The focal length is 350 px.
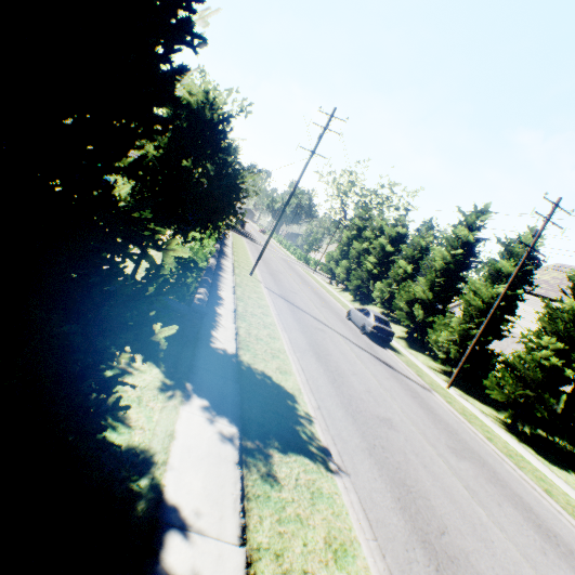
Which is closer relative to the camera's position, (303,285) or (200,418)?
(200,418)

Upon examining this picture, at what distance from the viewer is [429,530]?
692 centimetres

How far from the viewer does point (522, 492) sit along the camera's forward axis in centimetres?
1127

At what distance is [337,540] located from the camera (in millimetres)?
5298

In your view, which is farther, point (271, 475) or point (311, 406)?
point (311, 406)

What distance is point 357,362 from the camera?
16.1 m

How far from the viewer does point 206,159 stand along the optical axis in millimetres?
9262

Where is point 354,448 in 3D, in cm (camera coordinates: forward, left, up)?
(839, -155, -374)

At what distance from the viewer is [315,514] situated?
556 cm

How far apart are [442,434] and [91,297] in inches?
502

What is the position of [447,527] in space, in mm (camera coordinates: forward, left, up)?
(7295, -3171, -4754)

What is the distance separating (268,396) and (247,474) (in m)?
2.79

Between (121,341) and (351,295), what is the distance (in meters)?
36.5

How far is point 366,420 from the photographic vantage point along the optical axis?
405 inches

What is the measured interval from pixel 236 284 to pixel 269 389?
10.3 metres

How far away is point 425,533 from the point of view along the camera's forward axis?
266 inches

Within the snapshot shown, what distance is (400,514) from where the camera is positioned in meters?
6.89

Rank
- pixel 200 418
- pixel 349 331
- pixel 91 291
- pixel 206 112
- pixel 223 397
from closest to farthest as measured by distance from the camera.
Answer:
pixel 91 291 < pixel 200 418 < pixel 223 397 < pixel 206 112 < pixel 349 331

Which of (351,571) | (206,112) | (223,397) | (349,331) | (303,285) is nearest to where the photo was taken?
(351,571)

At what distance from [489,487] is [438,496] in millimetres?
3141

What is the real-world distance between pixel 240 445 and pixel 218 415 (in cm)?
77

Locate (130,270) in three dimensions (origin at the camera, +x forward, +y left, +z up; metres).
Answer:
(12.22, 5.63, 0.64)

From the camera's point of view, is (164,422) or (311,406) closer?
(164,422)
